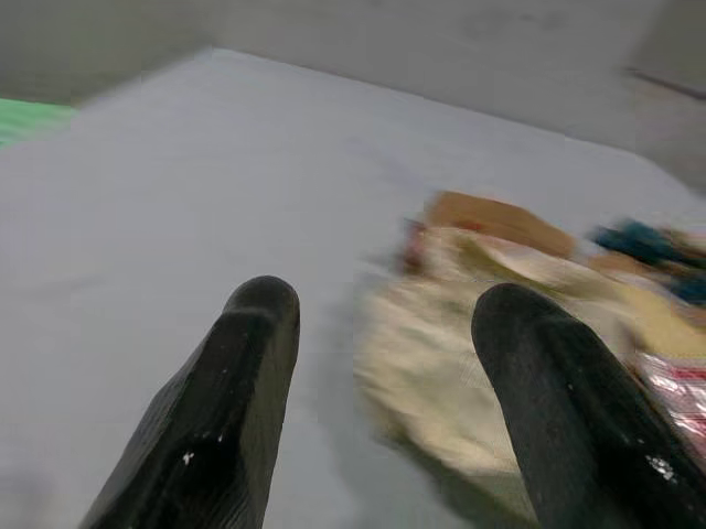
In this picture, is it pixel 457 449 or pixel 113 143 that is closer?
pixel 457 449

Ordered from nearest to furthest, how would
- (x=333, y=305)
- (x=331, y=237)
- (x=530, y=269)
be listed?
(x=530, y=269) → (x=333, y=305) → (x=331, y=237)

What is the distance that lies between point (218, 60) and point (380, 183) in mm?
565

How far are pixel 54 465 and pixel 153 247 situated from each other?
0.131m

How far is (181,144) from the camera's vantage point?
14.66 inches

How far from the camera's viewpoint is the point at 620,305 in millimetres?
200

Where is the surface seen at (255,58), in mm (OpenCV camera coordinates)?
(-196, -399, 845)

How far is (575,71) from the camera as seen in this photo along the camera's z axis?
0.868 meters

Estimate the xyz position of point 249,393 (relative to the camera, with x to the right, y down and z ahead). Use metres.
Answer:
(-0.015, 0.018, 0.062)

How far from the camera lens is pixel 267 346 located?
7.0 cm

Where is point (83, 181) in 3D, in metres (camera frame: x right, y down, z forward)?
(-0.181, -0.057, 0.290)

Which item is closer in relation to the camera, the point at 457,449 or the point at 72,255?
the point at 457,449

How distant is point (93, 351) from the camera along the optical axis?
0.185 m

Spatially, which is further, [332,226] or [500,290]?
[332,226]

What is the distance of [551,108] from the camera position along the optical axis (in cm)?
90.0

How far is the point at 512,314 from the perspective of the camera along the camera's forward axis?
8.9 cm

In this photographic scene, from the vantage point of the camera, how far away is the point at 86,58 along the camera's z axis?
866 millimetres

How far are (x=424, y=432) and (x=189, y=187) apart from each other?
0.238m

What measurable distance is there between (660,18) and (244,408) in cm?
108.4

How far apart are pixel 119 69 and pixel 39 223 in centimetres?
79.1

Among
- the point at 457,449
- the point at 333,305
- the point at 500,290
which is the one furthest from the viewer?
the point at 333,305

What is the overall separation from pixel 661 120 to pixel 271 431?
43.50 inches

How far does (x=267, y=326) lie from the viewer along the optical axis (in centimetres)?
7.5
